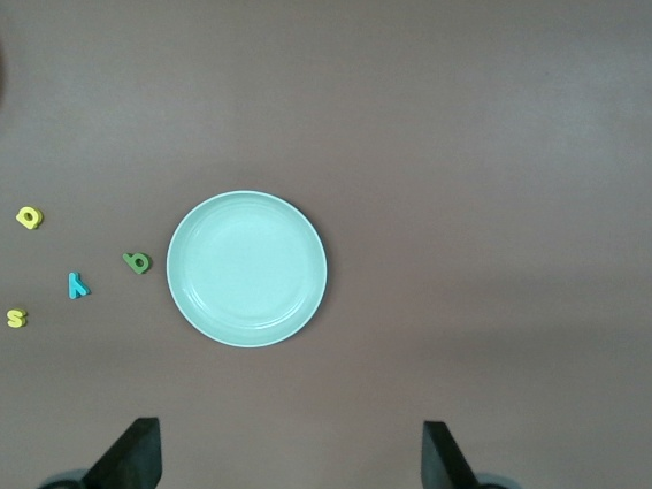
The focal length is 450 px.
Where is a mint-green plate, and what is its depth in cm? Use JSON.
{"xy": [246, 264], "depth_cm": 57.2}
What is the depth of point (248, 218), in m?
0.558
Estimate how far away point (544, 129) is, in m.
0.539
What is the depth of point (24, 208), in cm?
55.9
